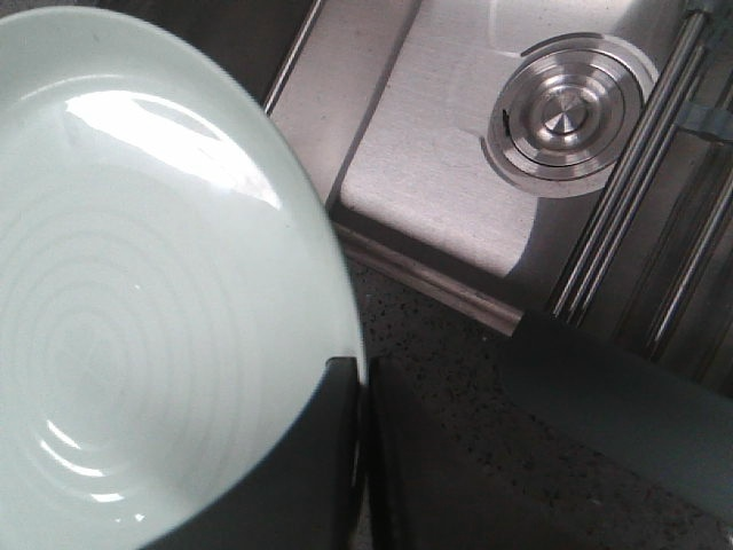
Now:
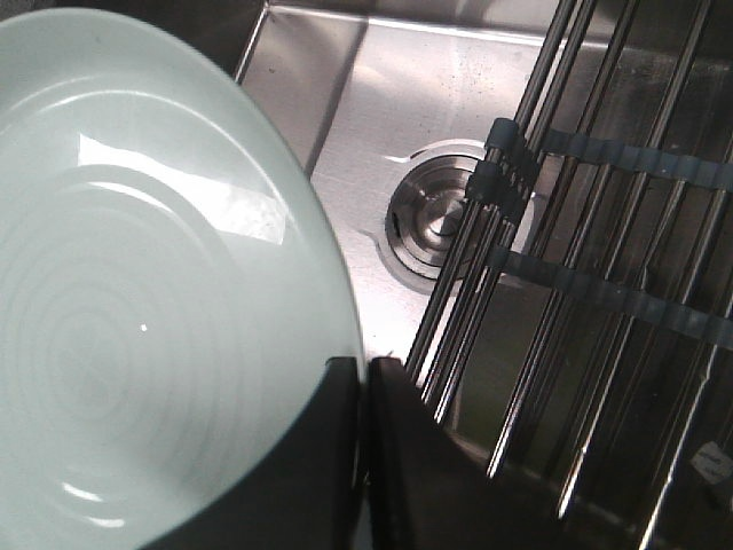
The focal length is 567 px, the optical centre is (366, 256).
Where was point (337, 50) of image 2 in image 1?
out of view
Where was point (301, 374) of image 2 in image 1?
moved
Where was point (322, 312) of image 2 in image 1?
moved
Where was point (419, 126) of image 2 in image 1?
[537, 19]
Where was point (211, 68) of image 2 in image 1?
moved
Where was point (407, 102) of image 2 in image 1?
out of view
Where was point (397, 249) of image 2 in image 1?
[506, 147]
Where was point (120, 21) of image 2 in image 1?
moved
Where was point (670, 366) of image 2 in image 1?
out of view
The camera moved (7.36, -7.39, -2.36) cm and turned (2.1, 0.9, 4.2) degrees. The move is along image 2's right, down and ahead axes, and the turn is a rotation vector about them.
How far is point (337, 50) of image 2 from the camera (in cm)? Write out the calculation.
Match in image 1: out of view, so can't triangulate
Depth ~ 57.3 cm
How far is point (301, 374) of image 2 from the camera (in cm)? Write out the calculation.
Match in image 1: it moved, so can't triangulate
Depth ~ 12.5 cm
